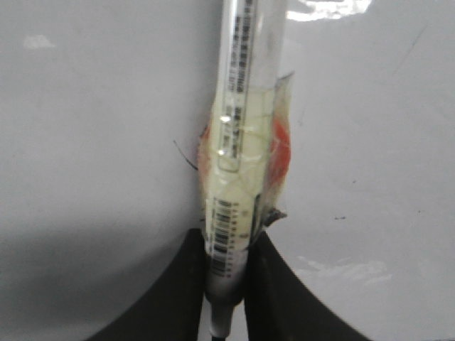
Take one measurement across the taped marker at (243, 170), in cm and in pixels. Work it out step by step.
Physical size ≈ 2.9 cm
Edges: (197, 169), (287, 171)
Apparent size = √((287 − 197)² + (171 − 169)²) = 90 px
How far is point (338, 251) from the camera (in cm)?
13.4
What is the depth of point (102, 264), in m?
0.130
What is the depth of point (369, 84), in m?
0.112
